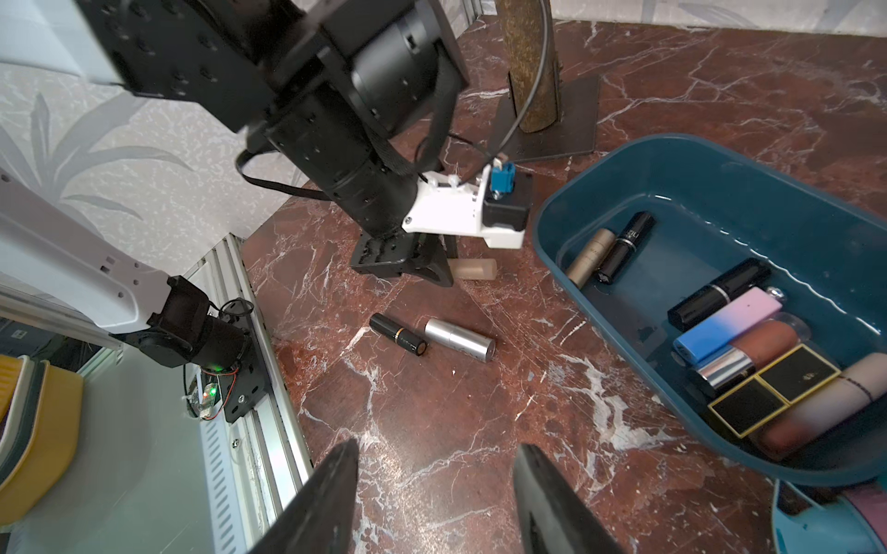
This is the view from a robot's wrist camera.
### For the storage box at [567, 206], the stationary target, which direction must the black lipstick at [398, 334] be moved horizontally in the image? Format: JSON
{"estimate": "right"}

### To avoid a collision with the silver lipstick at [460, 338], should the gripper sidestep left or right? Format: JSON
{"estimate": "left"}

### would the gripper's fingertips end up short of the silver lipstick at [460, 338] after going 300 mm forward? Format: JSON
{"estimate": false}

